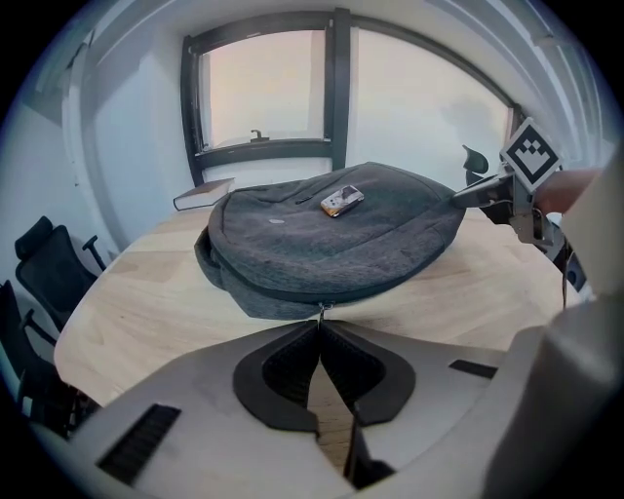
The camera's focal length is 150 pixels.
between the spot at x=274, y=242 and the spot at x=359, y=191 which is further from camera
spot at x=359, y=191
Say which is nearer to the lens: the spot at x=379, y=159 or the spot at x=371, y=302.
spot at x=371, y=302
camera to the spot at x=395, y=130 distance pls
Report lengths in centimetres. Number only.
65.4
